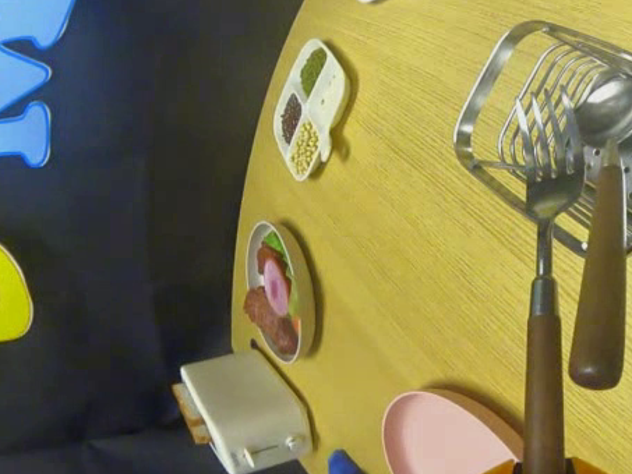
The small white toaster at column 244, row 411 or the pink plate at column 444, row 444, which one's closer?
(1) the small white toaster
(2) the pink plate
2
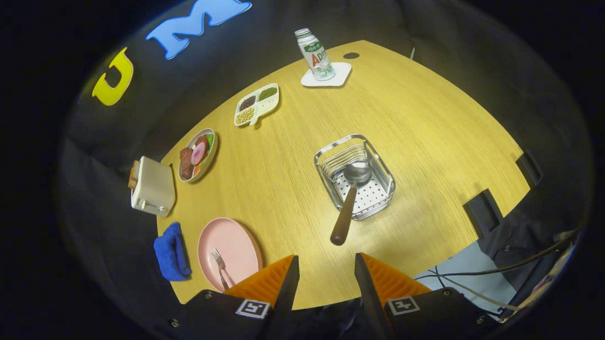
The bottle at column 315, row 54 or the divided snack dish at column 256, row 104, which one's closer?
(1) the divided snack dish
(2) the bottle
2
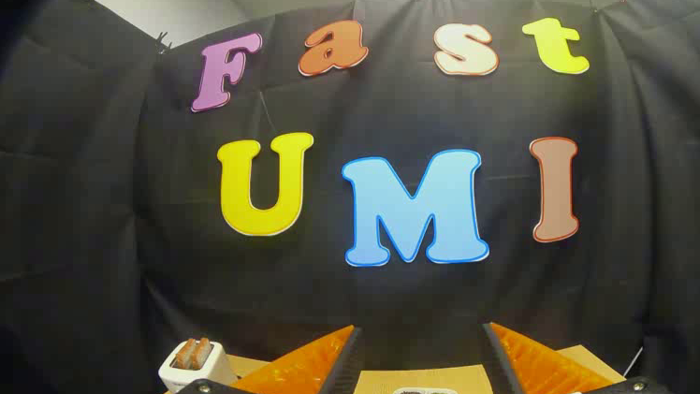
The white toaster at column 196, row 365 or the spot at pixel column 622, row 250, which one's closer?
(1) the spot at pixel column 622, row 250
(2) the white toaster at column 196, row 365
2
